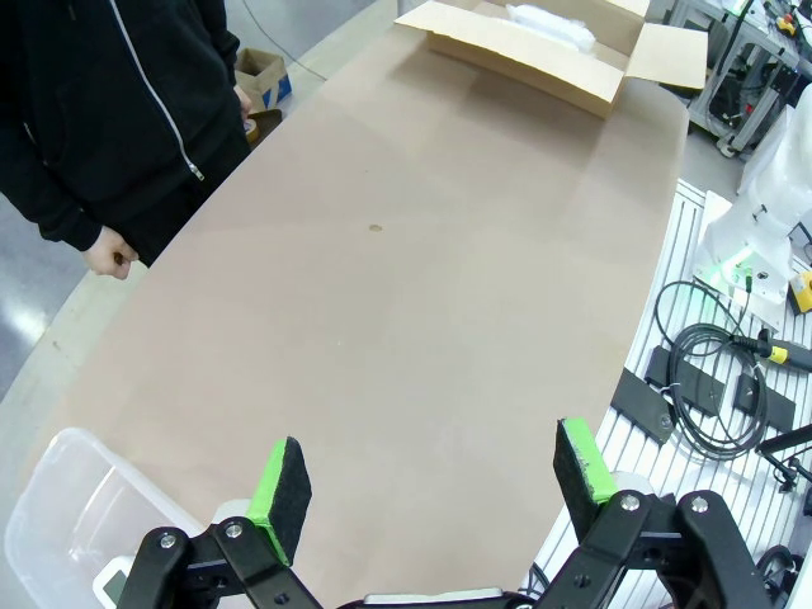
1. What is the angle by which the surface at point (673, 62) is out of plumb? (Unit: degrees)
About 68 degrees
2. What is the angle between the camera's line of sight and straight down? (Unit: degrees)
About 24 degrees
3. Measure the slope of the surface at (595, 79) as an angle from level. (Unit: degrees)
About 8 degrees
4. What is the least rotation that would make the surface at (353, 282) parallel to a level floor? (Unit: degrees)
About 0 degrees
